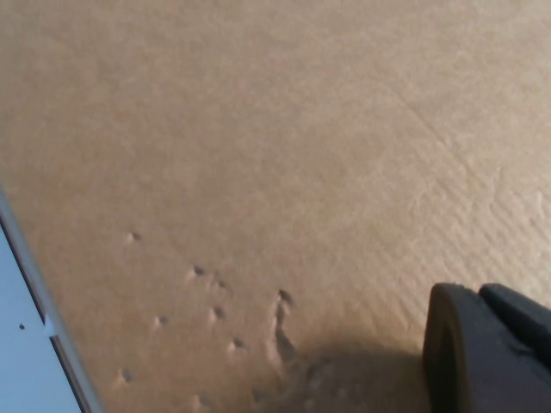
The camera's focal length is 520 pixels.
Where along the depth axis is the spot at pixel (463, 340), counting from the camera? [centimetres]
Approximately 8.9 centimetres.
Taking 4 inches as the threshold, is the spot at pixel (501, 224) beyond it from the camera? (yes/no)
Yes.
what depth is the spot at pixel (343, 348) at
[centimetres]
Approximately 12.1 centimetres.
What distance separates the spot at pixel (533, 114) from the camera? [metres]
Approximately 0.179 metres.
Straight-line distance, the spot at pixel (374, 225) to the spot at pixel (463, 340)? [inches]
Approximately 2.2 inches.
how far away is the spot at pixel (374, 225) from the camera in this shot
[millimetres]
Approximately 142 millimetres.
